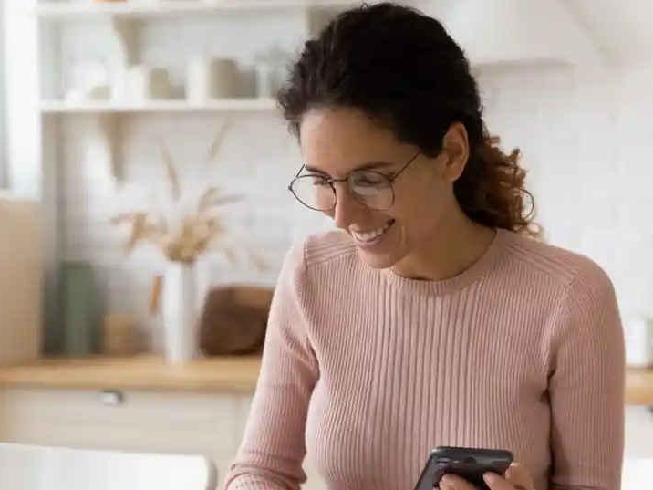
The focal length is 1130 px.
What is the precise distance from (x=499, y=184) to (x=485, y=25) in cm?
154

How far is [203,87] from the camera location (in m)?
3.39

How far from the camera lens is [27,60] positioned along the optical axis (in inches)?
144

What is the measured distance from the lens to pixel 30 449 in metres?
2.02

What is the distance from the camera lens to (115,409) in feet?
10.3

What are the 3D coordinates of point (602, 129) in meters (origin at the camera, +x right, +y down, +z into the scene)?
(0.82, -0.35, 3.34)

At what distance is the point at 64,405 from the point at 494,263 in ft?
6.08

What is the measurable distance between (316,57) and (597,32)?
2.01m

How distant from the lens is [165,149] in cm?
366

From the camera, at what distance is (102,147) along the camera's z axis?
12.1ft

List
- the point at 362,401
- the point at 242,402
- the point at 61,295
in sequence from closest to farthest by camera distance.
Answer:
the point at 362,401
the point at 242,402
the point at 61,295

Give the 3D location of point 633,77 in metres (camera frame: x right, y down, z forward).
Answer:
(0.91, -0.50, 3.31)

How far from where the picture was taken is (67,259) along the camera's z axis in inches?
148

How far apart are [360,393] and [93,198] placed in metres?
2.25

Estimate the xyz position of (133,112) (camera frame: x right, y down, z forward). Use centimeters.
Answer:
(-63, -43, 369)

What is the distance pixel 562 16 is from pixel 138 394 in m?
1.59

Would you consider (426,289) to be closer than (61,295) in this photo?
Yes

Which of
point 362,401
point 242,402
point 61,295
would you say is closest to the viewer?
point 362,401

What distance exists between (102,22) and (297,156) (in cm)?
78

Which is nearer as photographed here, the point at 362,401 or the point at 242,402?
the point at 362,401

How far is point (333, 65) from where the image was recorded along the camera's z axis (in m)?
1.51

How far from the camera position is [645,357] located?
315cm

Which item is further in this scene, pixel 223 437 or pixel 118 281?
pixel 118 281
